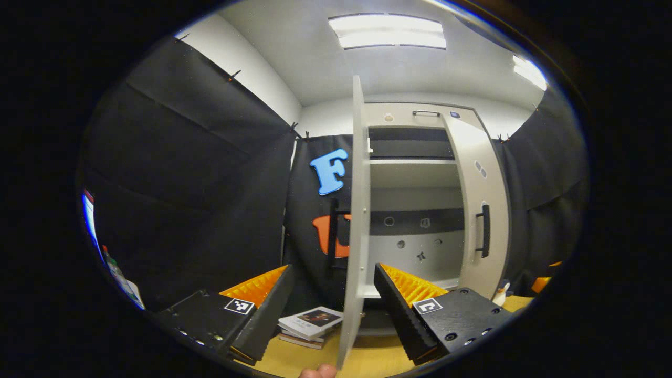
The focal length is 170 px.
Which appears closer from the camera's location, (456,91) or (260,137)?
(260,137)

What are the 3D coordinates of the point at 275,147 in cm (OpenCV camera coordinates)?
(-38.5, -32.3, 100.3)

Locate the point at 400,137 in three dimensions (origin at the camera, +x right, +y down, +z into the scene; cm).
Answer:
(23.9, -22.1, 55.0)

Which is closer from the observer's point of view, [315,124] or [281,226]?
[281,226]

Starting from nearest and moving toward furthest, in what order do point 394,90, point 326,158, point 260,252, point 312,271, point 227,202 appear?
point 227,202 < point 260,252 < point 312,271 < point 326,158 < point 394,90

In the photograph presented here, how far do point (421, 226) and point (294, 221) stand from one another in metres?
0.77

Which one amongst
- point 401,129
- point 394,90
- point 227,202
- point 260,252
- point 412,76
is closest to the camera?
point 401,129

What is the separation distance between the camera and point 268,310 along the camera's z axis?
0.07 m

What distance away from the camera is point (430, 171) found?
1.599ft

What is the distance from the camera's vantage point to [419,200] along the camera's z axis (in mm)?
640

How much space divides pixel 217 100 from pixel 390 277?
890mm

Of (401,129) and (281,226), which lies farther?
(281,226)

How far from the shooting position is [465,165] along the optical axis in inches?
14.23

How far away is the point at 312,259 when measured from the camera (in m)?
0.96

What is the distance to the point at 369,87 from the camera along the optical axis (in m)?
1.74

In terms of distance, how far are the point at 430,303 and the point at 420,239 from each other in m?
0.63

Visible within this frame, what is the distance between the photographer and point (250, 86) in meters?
1.09

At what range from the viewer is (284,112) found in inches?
67.60

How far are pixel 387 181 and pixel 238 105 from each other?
829mm

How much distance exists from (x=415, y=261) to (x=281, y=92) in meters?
2.16

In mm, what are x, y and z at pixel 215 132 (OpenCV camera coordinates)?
(-519, -293, 550)

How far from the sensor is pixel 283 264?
983mm

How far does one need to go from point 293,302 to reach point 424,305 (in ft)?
3.85
